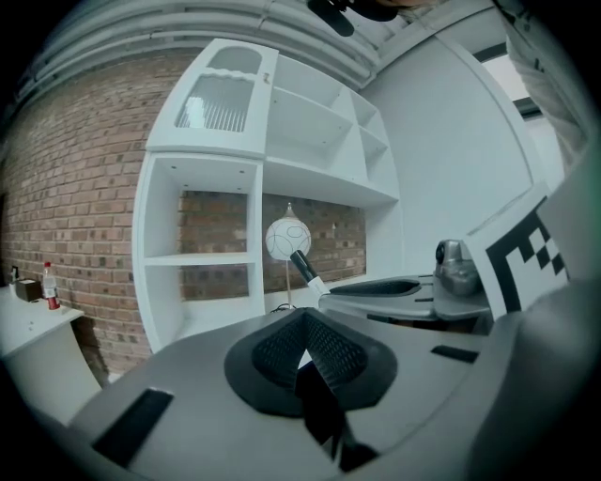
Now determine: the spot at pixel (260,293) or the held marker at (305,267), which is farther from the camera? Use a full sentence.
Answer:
Comparing the spot at pixel (260,293) with the held marker at (305,267), the object at greater depth is the spot at pixel (260,293).
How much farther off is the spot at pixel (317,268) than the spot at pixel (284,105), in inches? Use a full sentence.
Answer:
How much farther the spot at pixel (317,268) is than the spot at pixel (284,105) from the camera: 12.7 in.
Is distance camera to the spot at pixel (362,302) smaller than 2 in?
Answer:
no
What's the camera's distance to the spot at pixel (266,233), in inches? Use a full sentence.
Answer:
The spot at pixel (266,233) lies at roughly 25.1 in from the camera.
